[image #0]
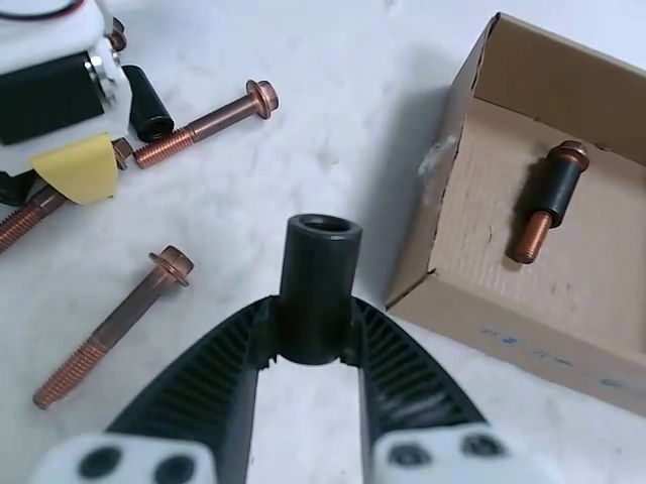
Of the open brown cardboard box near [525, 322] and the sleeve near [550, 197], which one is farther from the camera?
I'd go with the sleeve.
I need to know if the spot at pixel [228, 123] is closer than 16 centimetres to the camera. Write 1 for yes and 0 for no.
0
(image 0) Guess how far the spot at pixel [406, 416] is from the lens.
Estimated at 8.6 centimetres.
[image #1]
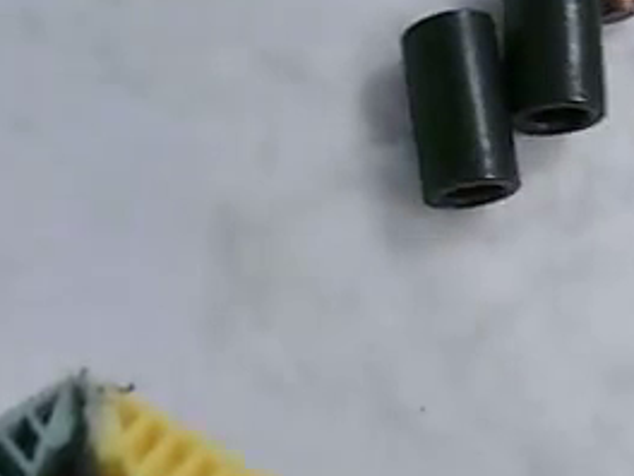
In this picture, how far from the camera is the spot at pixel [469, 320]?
The camera is 20.5 centimetres from the spot at pixel [469, 320].
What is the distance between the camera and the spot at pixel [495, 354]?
Somewhere near 20.4 centimetres.
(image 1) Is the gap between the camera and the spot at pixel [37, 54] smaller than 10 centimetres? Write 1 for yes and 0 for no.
0
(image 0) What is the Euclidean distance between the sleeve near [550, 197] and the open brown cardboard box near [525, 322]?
My estimate is 8.8 centimetres.
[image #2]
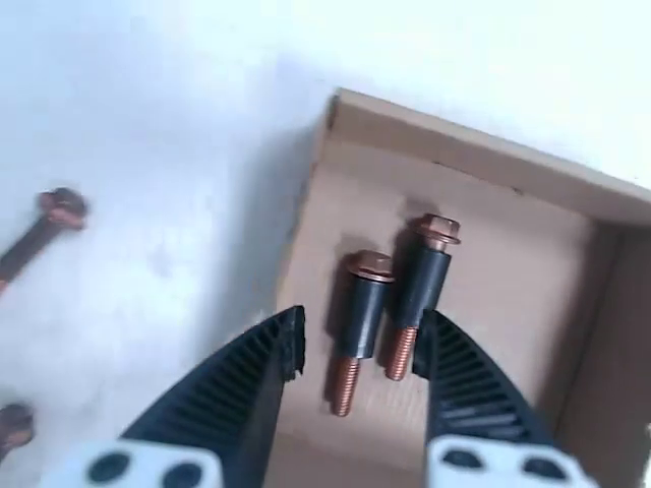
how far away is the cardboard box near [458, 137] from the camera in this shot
About 14.9 centimetres.
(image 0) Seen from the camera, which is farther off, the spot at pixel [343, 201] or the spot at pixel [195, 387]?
It would be the spot at pixel [343, 201].
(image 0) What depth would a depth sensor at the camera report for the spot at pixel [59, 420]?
Maybe 16.7 centimetres.
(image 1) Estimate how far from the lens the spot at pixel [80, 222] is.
The camera is 20.5 centimetres from the spot at pixel [80, 222].
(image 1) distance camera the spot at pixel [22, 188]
The spot at pixel [22, 188] sits about 20.6 centimetres away.
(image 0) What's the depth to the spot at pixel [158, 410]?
About 8.5 centimetres from the camera.
